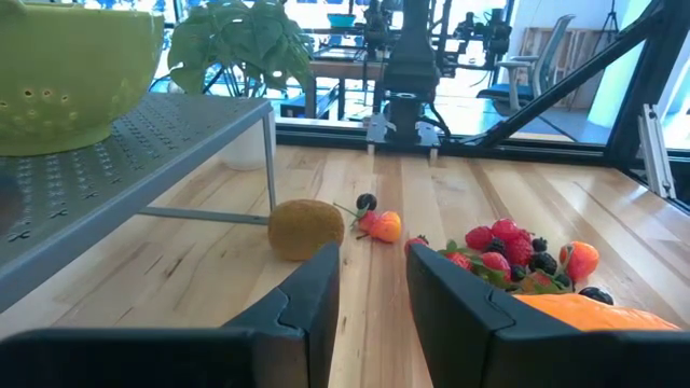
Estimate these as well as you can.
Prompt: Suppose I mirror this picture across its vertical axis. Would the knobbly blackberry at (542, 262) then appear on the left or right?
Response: Left.

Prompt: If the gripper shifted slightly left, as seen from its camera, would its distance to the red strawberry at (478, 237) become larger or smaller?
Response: Larger.

